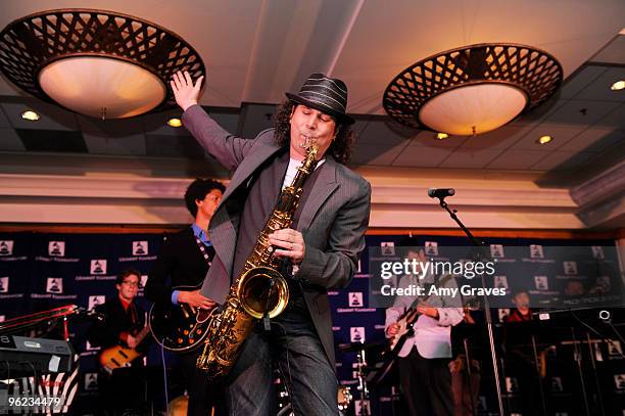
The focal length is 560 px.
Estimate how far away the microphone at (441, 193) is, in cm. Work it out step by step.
Edge pixels: (427, 193), (455, 193)
Actual span parallel to the image plane ≈ 21.6 cm
Apparent span = 455 − 427 = 28 px
Distance = focal length × actual span ÷ apparent span = 560 × 21.6 ÷ 28 = 432.0 cm
